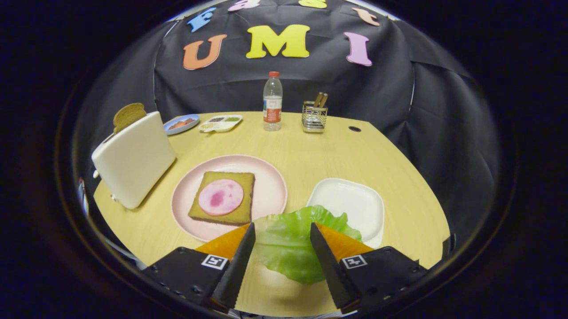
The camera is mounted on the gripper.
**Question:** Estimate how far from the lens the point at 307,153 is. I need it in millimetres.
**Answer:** 374

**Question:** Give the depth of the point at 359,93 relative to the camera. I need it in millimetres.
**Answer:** 687

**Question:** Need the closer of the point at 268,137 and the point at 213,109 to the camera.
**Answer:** point at 268,137

